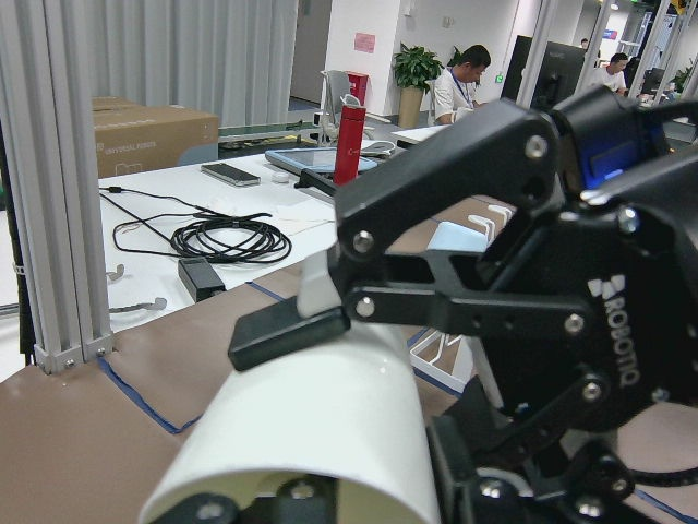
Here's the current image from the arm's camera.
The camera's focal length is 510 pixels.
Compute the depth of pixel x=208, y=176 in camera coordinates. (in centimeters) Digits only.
133.2
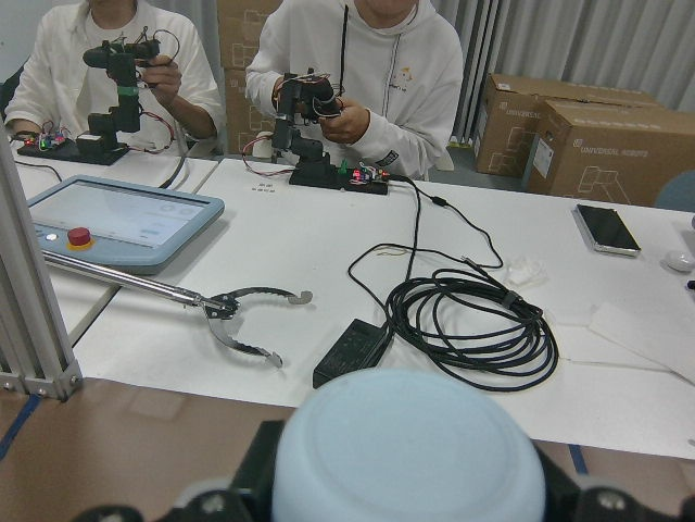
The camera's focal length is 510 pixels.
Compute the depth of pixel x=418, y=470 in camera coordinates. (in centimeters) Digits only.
11.3
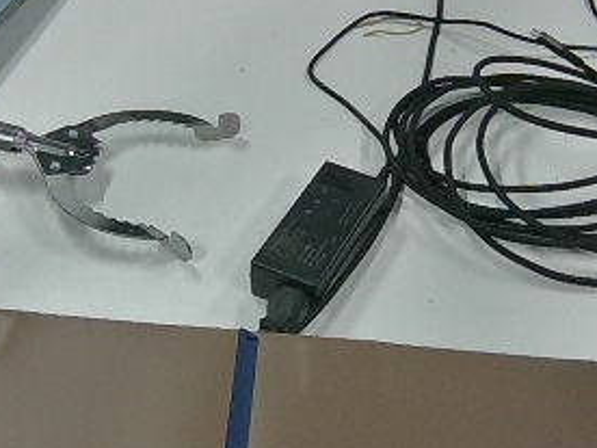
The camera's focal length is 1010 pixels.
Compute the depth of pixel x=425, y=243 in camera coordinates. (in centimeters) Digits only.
64.9
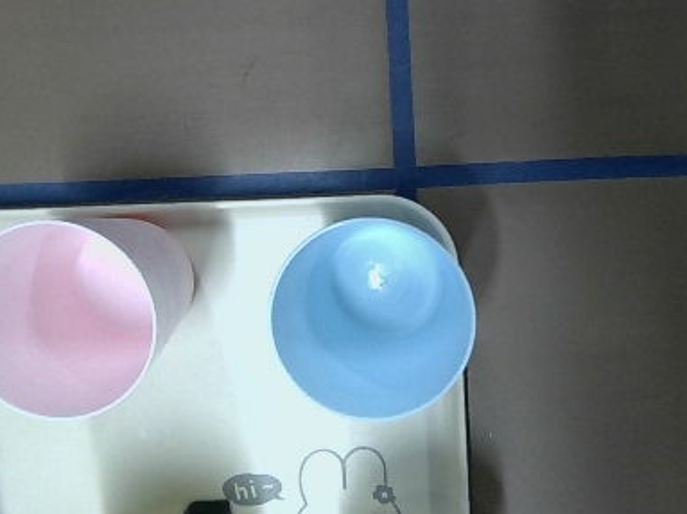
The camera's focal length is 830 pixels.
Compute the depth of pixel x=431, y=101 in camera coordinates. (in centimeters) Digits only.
37.4
